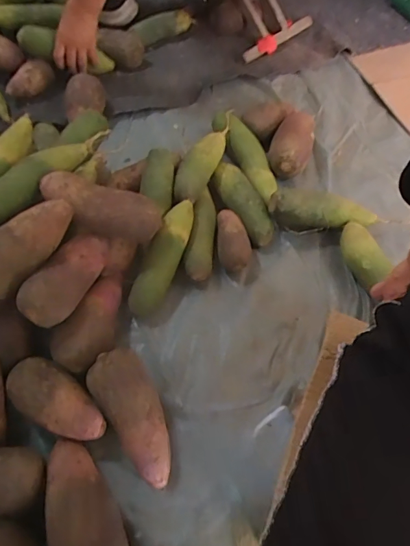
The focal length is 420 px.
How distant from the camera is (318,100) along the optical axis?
952mm

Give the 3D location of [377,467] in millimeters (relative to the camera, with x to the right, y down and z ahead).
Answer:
(100, 113, 244)

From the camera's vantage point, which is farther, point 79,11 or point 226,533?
point 79,11

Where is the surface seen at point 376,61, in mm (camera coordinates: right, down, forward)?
(418, -516, 1024)

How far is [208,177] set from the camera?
2.397ft

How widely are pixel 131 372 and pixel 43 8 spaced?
86.9 cm

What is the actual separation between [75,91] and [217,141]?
0.312m

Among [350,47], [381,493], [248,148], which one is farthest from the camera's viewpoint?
[350,47]

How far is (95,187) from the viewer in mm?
607

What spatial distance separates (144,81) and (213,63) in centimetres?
18.4

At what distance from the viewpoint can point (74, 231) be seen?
1.983 feet

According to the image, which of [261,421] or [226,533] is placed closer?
[226,533]

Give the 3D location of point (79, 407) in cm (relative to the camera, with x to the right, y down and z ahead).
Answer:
(-15.6, 16.8, 52.4)

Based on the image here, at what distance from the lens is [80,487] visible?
0.483 meters

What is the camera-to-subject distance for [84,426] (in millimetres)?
520

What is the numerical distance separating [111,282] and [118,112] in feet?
1.403

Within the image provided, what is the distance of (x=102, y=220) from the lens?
600 millimetres

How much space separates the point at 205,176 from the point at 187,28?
1.905ft

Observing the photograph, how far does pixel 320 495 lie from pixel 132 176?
593 millimetres

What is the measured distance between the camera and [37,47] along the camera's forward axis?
2.843ft

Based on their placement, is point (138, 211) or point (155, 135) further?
point (155, 135)

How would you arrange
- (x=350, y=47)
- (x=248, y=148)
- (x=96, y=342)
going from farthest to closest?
(x=350, y=47) → (x=248, y=148) → (x=96, y=342)

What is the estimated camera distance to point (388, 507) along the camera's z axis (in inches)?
9.14
